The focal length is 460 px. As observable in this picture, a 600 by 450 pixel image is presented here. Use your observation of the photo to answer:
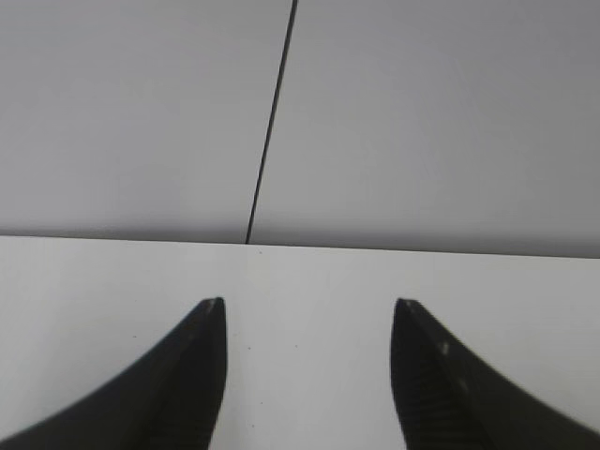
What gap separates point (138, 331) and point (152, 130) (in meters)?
0.129

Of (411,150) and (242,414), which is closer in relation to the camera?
(242,414)

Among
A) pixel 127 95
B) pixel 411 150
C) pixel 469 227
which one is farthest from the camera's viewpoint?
pixel 469 227

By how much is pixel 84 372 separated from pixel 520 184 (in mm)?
354

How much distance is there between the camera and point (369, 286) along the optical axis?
354 mm

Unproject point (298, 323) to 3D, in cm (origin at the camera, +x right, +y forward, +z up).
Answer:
(-0.1, 32.3, -8.0)

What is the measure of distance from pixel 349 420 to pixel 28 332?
0.669 ft

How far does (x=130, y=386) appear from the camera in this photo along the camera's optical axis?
0.248 ft

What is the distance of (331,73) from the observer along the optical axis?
27.8cm

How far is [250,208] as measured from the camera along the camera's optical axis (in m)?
0.362

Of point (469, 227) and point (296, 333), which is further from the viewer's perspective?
point (469, 227)

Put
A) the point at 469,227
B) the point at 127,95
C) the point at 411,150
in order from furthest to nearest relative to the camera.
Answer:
the point at 469,227 > the point at 411,150 > the point at 127,95

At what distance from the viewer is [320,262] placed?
358 millimetres

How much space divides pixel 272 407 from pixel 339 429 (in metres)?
0.044

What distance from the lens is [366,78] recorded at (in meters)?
0.285

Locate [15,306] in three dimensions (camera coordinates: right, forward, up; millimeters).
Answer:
(-178, 291, -60)

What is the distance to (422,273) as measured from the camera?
37.3cm

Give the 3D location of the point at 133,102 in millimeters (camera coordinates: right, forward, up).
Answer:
(-100, 280, 65)

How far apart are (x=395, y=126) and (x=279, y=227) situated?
0.125 meters

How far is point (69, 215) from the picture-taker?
1.130ft

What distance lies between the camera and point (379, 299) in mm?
349

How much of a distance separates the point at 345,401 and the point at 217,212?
166 millimetres

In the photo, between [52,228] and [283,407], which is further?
[52,228]
